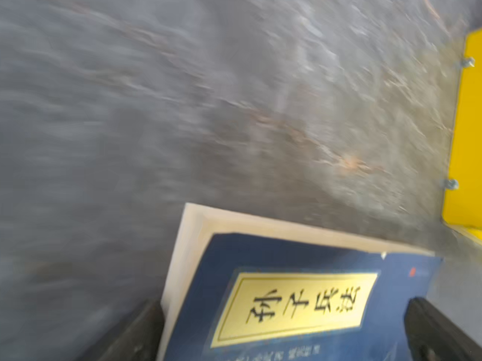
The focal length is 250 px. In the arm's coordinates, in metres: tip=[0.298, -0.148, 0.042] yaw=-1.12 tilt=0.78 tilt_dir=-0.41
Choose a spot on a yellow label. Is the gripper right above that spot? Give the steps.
Yellow label: pixel (277, 304)
Spot straight below the gripper: (266, 309)
Offset right in the image ≈ 0.006 m
Offset up in the image ≈ 0.001 m
Image right, in the arm's axes = (cos(yaw), sin(yaw)) = (cos(-1.12), sin(-1.12)) = (0.436, -0.900)
Image up, in the arm's axes = (-sin(yaw), cos(yaw)) = (0.900, 0.436)
Move = offset right × image right + offset up × image up = 0.006 × (0.436, -0.900) + 0.001 × (0.900, 0.436) = (0.004, -0.005) m
Goal = tip + move = (0.298, -0.148) + (0.004, -0.005) = (0.302, -0.153) m
Length of the move = √(0.004² + (-0.005)²) = 0.006 m
Lined up (within 0.02 m)? 0.006 < 0.02, so yes
